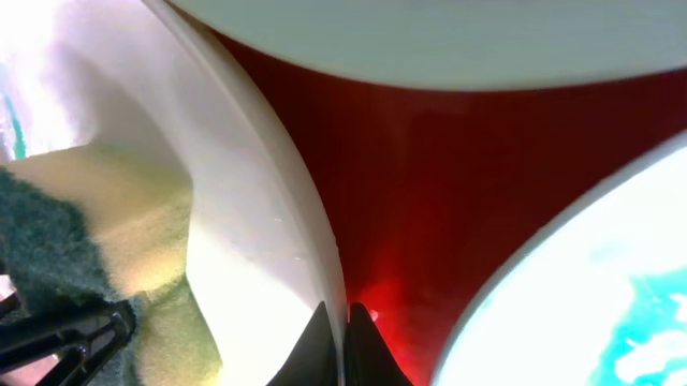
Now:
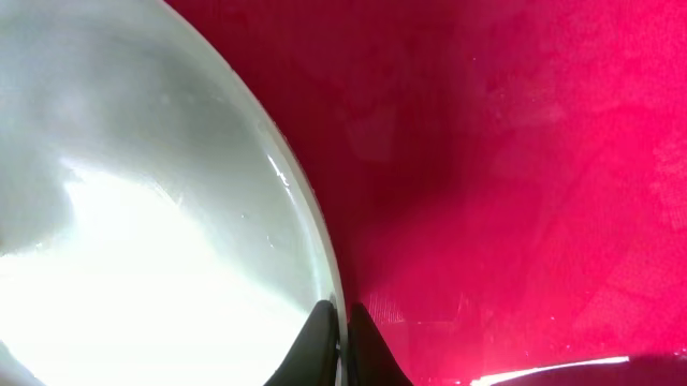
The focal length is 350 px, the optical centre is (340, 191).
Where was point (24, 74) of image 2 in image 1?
out of view
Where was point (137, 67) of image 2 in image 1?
out of view
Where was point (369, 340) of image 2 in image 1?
on the gripper
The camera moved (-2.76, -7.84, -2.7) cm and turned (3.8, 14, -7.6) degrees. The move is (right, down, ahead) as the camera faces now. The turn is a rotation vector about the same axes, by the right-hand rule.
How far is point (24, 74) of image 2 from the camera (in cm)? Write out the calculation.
Same point in image 1: out of view, so can't triangulate
Depth by eye ≈ 10.2 cm
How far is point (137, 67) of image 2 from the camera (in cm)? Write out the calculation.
Same point in image 1: out of view, so can't triangulate
Depth by eye ≈ 9.4 cm
